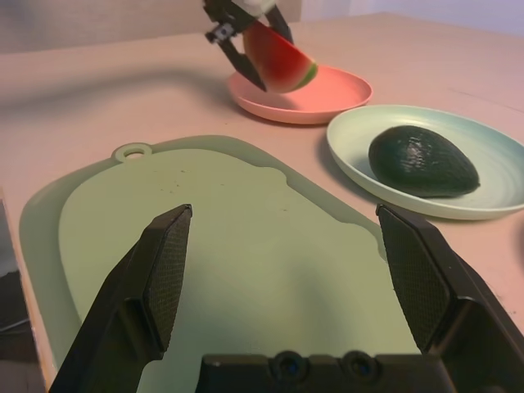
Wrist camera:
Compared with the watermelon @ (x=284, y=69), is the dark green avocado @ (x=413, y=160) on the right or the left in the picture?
right
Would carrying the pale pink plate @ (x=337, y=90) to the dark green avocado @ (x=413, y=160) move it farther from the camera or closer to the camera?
closer
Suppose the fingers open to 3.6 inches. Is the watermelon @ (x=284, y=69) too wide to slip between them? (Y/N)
N
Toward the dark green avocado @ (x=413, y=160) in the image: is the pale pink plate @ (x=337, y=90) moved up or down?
down
